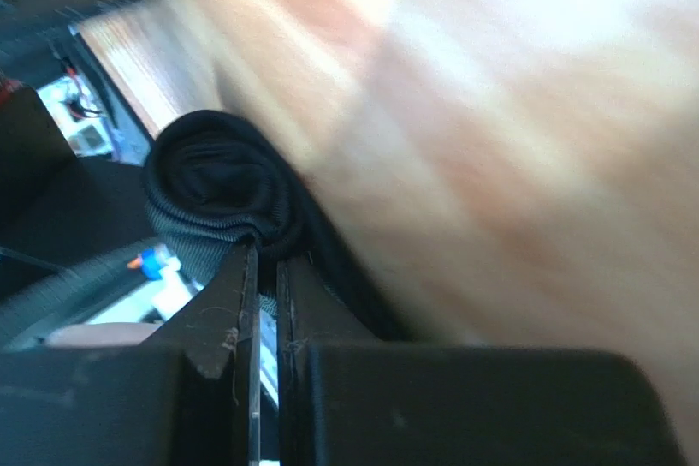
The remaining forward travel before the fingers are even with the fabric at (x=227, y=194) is 9 mm.
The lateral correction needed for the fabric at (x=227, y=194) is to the left.
